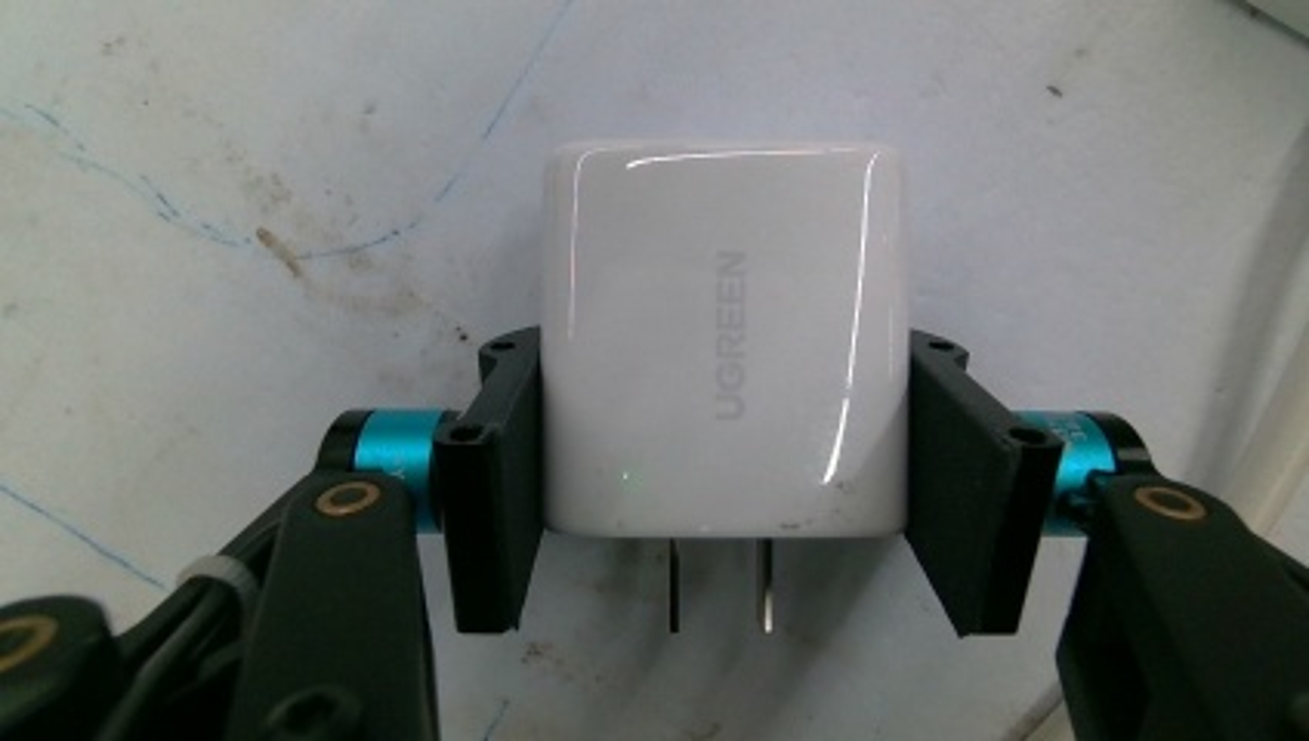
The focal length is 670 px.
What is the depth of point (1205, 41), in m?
0.110
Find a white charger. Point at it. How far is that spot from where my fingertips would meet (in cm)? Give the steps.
Where the fingertips would meet: pixel (711, 415), depth ≈ 11.4 cm
White charger: pixel (723, 322), depth ≈ 7.3 cm
Forward = object depth − fingertip depth = 7.3 − 11.4 = -4.1 cm
Right of the fingertips ≈ -0.2 cm
Down from the fingertips ≈ -1.3 cm
Total distance = √(forward² + right² + down²) = √((-4.1)² + (-0.2)² + (-1.3)²) = 4.3 cm
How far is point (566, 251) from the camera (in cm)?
7.5
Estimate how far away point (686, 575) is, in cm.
10.8
